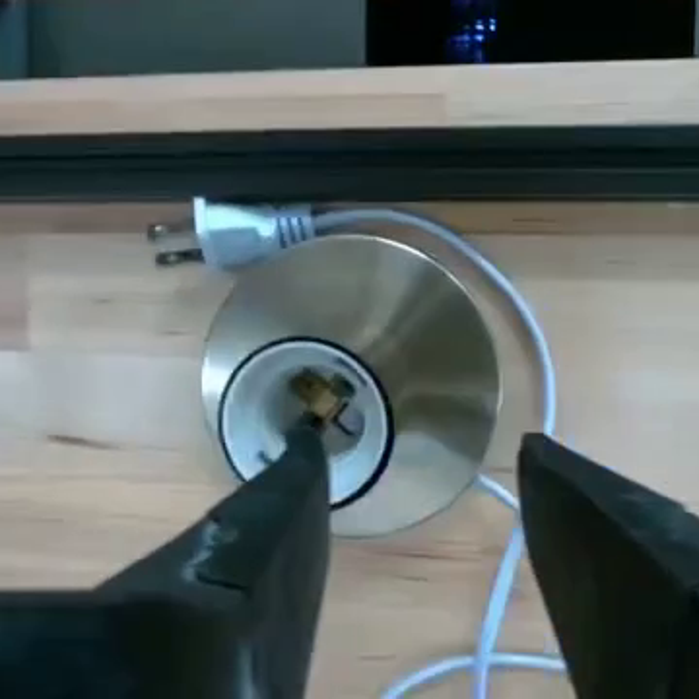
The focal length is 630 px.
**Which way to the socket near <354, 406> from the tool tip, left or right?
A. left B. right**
A. left

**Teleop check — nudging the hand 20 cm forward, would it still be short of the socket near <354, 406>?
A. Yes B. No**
B. No

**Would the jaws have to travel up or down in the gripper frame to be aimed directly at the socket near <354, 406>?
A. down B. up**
A. down

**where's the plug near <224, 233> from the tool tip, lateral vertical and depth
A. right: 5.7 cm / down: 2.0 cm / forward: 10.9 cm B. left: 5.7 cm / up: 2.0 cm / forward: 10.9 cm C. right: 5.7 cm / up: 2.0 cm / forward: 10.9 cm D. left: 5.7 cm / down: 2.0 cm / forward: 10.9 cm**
B. left: 5.7 cm / up: 2.0 cm / forward: 10.9 cm

